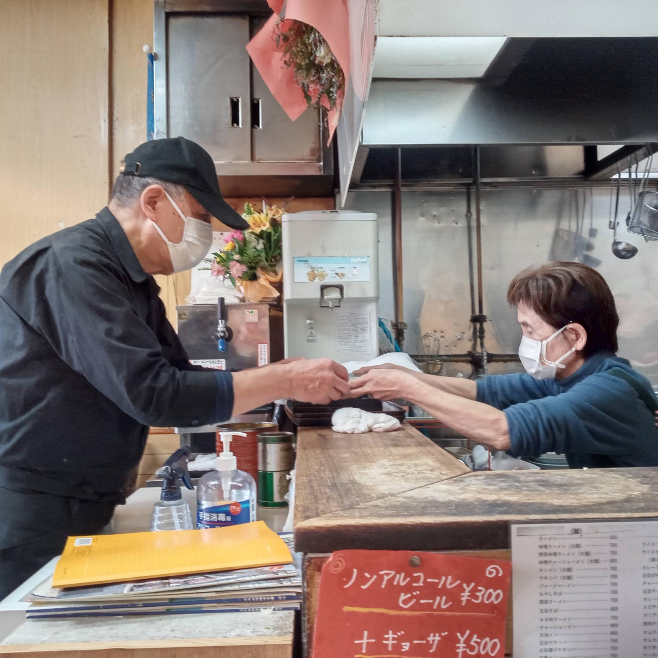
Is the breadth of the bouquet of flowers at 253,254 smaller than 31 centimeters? Yep.
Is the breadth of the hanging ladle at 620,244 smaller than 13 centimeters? Yep.
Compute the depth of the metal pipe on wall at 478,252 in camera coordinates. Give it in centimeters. Around 252.8 centimeters.
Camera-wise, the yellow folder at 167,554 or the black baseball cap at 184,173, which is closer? The yellow folder.
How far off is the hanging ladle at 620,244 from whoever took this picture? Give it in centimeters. Around 250.1 centimeters.
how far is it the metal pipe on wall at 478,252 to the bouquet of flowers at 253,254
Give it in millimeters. Around 698 millimeters.
